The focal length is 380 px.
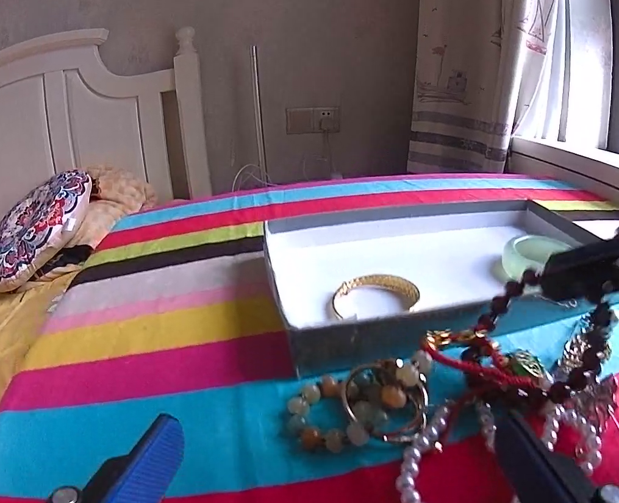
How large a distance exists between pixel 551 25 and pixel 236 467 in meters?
1.010

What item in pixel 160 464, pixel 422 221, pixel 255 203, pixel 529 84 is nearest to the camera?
pixel 160 464

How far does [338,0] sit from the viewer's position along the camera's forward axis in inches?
41.27

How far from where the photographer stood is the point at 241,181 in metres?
1.152

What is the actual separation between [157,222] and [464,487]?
0.476m

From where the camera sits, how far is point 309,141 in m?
1.222

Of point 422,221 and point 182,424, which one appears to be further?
point 422,221

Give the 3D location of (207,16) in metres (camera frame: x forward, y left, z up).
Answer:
(0.996, 0.332, 0.757)

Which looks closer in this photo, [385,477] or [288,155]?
[385,477]

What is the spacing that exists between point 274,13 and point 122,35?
48.8cm

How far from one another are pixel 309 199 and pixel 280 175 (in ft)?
2.511

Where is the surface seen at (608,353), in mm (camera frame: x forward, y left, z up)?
(172, -185, -56)

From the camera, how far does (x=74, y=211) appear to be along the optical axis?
742 millimetres

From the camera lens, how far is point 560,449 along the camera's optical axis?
0.128 meters

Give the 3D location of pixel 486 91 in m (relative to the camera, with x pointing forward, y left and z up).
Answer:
(0.832, -0.438, 0.432)

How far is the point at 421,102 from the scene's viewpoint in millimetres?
979

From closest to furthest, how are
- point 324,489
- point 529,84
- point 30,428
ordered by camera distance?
point 324,489 → point 30,428 → point 529,84

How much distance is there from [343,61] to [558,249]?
1068 millimetres

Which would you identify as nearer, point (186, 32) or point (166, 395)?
point (166, 395)

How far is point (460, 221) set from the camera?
36.5 cm

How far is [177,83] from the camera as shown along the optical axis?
3.321ft

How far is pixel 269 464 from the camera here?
0.144m
